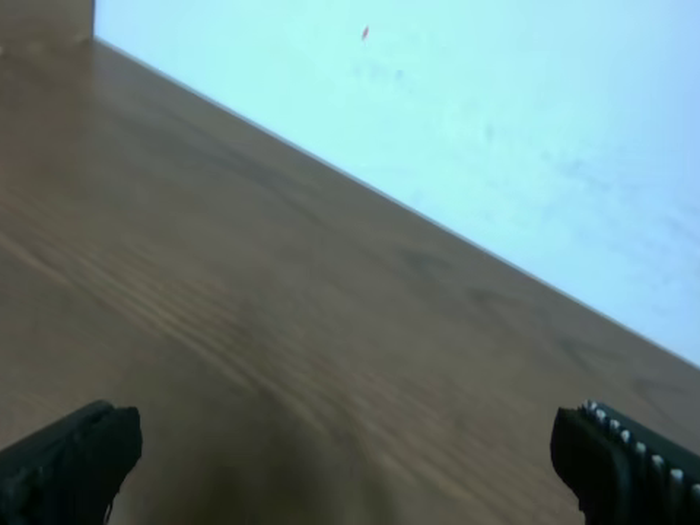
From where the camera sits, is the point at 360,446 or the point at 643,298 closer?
the point at 360,446

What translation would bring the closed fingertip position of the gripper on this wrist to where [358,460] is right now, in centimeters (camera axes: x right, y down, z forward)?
(0.7, 10.7, 24.2)

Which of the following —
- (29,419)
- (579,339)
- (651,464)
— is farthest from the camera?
(579,339)

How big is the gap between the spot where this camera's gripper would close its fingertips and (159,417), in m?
0.25

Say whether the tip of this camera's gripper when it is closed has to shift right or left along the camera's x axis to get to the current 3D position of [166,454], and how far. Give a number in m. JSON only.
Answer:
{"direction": "left", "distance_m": 0.112}

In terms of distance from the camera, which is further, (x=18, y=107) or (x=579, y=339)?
(x=579, y=339)

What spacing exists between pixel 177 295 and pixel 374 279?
197 millimetres

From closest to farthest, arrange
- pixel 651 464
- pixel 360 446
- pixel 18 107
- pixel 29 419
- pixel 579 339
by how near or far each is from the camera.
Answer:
pixel 651 464, pixel 29 419, pixel 360 446, pixel 18 107, pixel 579 339

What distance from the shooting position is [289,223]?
507 mm

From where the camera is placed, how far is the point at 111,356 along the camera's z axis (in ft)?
1.06

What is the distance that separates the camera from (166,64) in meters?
0.63

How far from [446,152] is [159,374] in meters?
0.41

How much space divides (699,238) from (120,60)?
2.441 ft

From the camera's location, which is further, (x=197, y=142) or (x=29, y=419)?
(x=197, y=142)

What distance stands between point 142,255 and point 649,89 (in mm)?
507

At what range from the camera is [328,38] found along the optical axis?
54.5 cm

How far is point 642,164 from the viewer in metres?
0.51

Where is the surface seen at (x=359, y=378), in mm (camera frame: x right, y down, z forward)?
(8, 95, 391)

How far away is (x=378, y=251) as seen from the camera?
529mm

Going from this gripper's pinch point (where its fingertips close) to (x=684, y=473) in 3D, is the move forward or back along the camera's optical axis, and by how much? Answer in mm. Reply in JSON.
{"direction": "back", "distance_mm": 27}

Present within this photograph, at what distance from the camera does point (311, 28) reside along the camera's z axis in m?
0.55

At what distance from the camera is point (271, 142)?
0.62 meters

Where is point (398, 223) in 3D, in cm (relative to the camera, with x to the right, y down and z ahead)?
(6.0, -4.8, 58.8)

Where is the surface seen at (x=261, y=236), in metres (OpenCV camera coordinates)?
(-0.088, -0.026, 0.474)

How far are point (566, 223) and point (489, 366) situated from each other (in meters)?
0.22

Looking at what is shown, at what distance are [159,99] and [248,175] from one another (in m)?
0.17

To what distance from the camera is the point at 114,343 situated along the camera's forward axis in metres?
0.33
